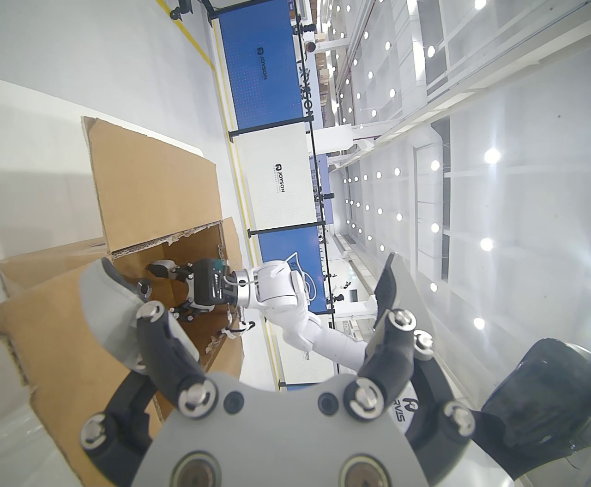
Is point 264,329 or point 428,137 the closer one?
point 264,329

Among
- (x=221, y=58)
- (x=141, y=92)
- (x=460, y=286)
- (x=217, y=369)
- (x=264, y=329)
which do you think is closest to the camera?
(x=217, y=369)

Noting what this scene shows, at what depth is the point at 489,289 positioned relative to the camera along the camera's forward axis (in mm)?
3838

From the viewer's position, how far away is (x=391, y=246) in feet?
21.388

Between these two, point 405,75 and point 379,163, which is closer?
point 405,75

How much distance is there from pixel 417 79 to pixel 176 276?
5910 mm

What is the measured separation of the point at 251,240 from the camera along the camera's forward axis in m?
3.403

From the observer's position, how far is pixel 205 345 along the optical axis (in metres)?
0.420

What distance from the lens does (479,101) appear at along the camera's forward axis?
11.575ft

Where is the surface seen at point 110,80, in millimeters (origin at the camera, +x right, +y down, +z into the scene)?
(-933, -906, 1115)

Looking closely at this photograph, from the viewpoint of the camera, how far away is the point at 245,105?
2.875 meters

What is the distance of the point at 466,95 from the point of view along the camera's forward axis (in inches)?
136.50

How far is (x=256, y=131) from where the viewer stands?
294.6 cm

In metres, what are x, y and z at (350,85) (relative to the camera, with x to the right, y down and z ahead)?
(2.134, -5.102, 6.759)

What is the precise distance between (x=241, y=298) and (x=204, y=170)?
23.8 centimetres

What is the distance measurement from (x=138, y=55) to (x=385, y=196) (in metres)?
6.569

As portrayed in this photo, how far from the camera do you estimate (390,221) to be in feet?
21.331

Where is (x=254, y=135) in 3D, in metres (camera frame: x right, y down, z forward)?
(-0.375, -1.508, 2.959)

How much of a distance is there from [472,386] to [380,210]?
15.982 ft

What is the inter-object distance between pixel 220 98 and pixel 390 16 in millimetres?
4932

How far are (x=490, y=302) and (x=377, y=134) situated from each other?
4.426m

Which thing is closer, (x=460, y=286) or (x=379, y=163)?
(x=460, y=286)

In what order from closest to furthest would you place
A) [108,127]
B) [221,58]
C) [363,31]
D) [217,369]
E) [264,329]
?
[108,127]
[217,369]
[221,58]
[264,329]
[363,31]
